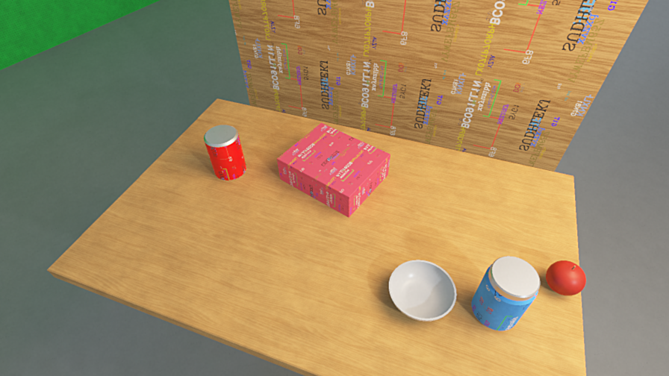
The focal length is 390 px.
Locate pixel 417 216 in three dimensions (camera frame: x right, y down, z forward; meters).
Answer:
(0.174, 0.060, 0.827)

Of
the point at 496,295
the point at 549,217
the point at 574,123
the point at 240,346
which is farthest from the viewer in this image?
the point at 574,123

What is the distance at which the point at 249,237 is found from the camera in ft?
2.61

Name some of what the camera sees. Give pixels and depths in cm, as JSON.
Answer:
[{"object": "bowl", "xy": [422, 290], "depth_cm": 70.6}, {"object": "box", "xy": [334, 168], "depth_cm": 83.6}, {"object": "jar", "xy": [505, 292], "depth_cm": 58.0}, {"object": "can", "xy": [225, 152], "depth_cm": 84.2}]

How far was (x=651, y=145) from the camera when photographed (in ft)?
7.14

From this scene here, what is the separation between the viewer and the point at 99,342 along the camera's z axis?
146.2 centimetres

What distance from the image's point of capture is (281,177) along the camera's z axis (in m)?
0.90

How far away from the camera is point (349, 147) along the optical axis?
0.88m

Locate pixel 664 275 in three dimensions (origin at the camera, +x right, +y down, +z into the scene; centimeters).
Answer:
(135.8, 36.1, 162.0)

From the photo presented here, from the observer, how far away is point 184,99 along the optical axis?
254.1 centimetres

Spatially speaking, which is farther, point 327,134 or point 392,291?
point 327,134

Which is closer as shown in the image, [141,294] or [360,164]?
[141,294]

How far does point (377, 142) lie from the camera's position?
39.16 inches

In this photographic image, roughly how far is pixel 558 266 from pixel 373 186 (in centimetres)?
38.0

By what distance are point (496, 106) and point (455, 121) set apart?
4.69 inches

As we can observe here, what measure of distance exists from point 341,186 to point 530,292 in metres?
0.39

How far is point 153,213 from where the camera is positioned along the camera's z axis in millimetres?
843

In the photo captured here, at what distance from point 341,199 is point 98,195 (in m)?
1.68
